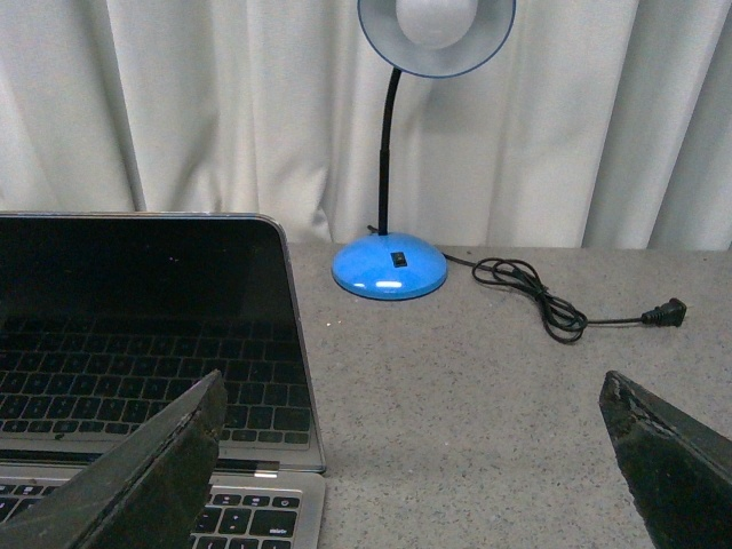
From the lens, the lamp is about 13.7 inches away.
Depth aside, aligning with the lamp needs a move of 1.6 inches right and 2.2 inches up.
